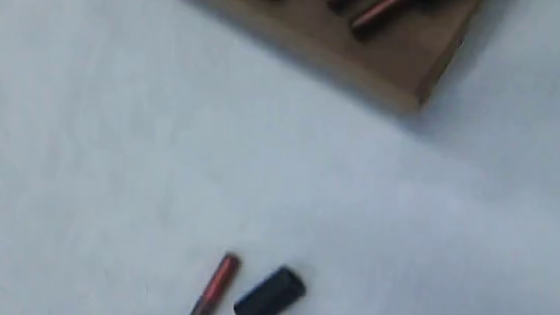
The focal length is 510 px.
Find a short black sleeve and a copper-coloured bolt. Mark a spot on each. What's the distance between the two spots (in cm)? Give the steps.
Short black sleeve: pixel (269, 297), depth ≈ 25.3 cm
Copper-coloured bolt: pixel (201, 313), depth ≈ 26.9 cm
Difference in the image plane ≈ 3.6 cm
Depth difference = 26.9 − 25.3 = 1.6 cm
Straight-line distance = √(difference in the image plane² + depth difference²) = √(3.6² + 1.6²) = 3.9 cm
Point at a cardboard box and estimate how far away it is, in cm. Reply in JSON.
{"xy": [387, 59], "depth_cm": 23.8}
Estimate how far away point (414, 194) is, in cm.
24.6
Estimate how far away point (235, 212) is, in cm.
26.6
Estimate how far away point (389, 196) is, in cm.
24.9
